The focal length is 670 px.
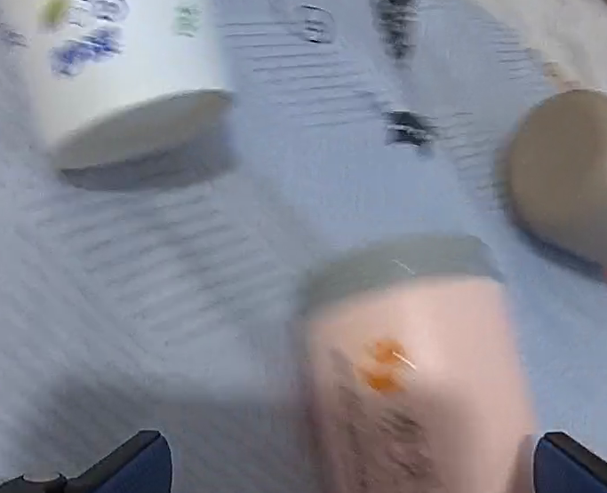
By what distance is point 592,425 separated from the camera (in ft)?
0.95

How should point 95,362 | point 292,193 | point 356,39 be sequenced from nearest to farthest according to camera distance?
1. point 95,362
2. point 292,193
3. point 356,39

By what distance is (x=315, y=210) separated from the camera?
22.7 cm

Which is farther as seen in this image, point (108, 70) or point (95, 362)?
point (95, 362)

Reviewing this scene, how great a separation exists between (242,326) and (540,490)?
3.80 inches

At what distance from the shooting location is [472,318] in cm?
16.1

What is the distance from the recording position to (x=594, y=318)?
1.062ft

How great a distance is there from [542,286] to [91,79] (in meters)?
0.23

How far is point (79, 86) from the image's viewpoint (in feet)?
0.46

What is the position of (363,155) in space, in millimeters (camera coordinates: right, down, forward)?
(23, -35, 253)

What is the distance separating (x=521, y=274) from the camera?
291mm

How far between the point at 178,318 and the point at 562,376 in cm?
19.1

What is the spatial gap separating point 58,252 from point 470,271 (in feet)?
0.35

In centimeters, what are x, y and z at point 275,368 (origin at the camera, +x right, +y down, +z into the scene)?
(-0.9, 3.6, 19.3)

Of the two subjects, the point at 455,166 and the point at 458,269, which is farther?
the point at 455,166

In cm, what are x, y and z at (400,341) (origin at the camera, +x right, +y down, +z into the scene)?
(2.3, 2.3, 15.8)

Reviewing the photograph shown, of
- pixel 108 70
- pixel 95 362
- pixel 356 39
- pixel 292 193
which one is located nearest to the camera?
pixel 108 70

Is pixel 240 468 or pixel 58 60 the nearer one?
pixel 58 60

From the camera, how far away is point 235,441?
0.18m

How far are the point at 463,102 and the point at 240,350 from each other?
18.8 cm

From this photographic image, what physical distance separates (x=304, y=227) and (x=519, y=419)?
9.7cm

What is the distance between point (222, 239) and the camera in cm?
19.9

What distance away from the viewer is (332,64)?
0.26 metres
